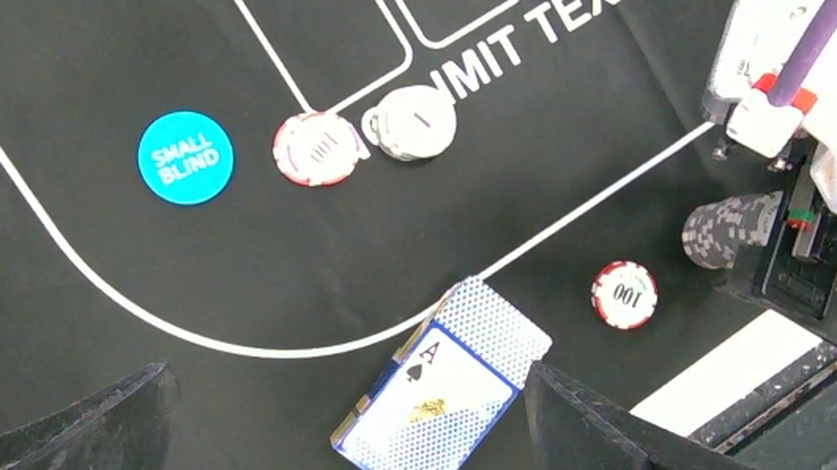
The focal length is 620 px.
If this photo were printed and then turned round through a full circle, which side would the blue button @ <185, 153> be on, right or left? left
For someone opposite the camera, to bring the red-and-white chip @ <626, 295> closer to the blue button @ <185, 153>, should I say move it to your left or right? right
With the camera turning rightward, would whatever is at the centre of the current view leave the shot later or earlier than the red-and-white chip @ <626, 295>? earlier
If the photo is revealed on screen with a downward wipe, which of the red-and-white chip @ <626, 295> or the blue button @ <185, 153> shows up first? the blue button
